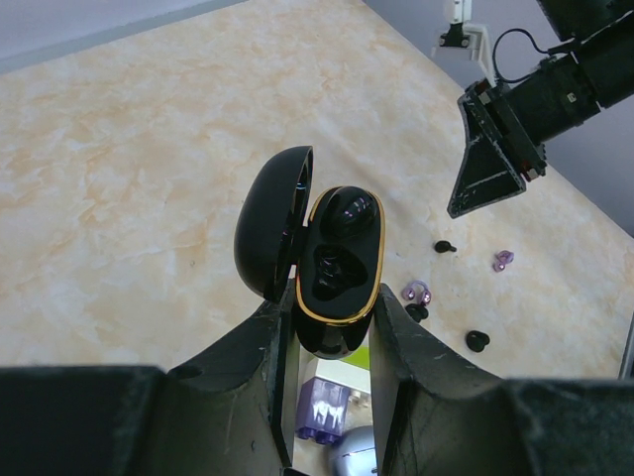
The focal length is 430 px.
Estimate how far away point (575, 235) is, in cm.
63.4
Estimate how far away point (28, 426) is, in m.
0.03
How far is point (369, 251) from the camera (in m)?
0.12
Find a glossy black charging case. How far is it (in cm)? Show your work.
Position in the image: (333, 248)
Opposite edges: (245, 200), (375, 298)
Apparent span = √((375 − 245)² + (298 − 200)²) = 163 px
Real span ≈ 4.2 cm
Distance from the camera = focal length × real span ÷ apparent span = 430 × 4.2 ÷ 163 = 11.1 cm
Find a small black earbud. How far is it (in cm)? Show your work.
Position in the image: (351, 213)
Opposite edges: (324, 212), (377, 212)
Apparent span = 377 − 324 = 53 px
Real span ≈ 1.5 cm
Distance from the camera = focal length × real span ÷ apparent span = 430 × 1.5 ÷ 53 = 12.2 cm
